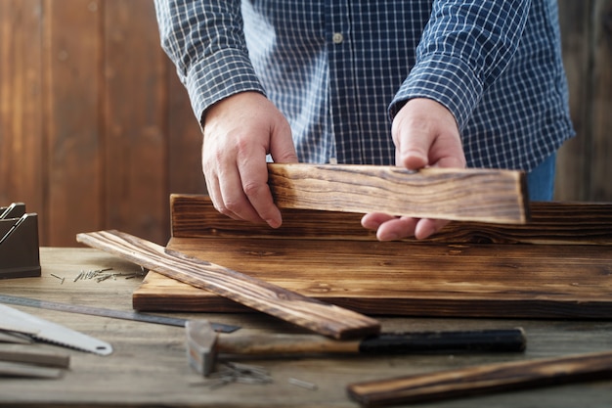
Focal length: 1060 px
Question: I'm trying to tell which is farther from the camera, the hammer seen at column 320, row 343 or the spot at pixel column 236, row 108. Tell me briefly.
Answer: The farther one is the spot at pixel column 236, row 108.

Question: Compare the depth of the wooden plank seen at column 236, row 287 and the spot at pixel column 371, row 136. Which is farther? Tell me briefly.
Answer: The spot at pixel column 371, row 136 is more distant.

Question: How far would I have to move to get from the wooden plank seen at column 236, row 287 to the hammer seen at column 320, row 343 in a straight line in mm? Tell me briefly.
Answer: roughly 166 millimeters

Question: For this image, determine the depth of the spot at pixel column 248, row 158. I need it in mm. Tell me briefly.
Answer: I'd say 1232 millimeters.

Question: In this picture, how far from the camera is the spot at pixel column 531, row 306 in mm? Tell me briefly.
Answer: The spot at pixel column 531, row 306 sits about 1092 millimeters away.

Question: I want to know how far the spot at pixel column 371, row 136 is from the spot at pixel column 236, row 108. I need it in mm. Tell me briefly.
Answer: Straight line: 283 millimeters.

